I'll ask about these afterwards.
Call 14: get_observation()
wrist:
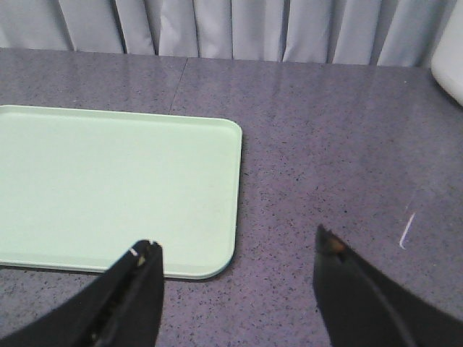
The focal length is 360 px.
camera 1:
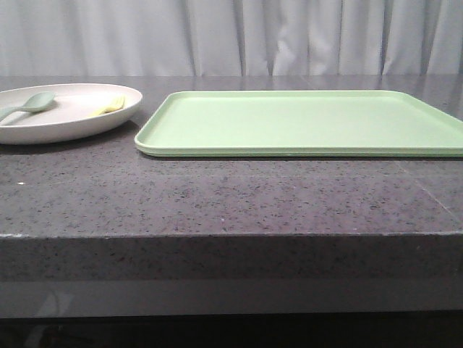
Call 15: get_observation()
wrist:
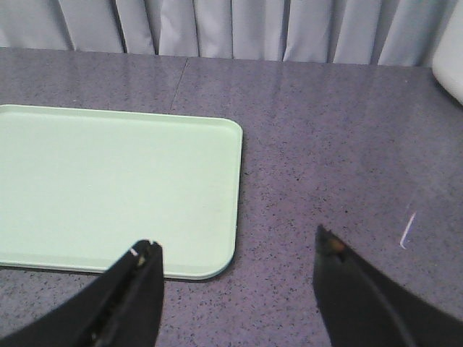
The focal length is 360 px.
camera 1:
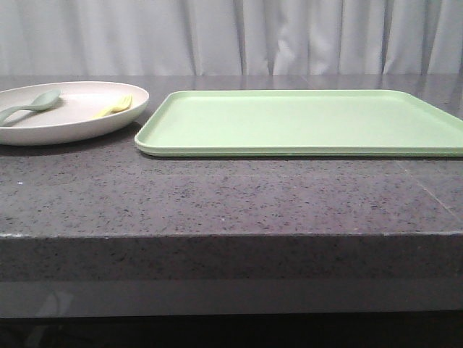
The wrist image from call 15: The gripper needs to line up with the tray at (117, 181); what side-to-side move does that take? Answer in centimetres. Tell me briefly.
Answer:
For the tray at (117, 181): 14cm to the left.
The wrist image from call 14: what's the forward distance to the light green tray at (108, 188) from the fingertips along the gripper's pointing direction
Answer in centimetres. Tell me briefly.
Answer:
That'd be 28cm.
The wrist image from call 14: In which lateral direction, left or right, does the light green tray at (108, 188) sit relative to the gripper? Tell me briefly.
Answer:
Left, judging by the image.
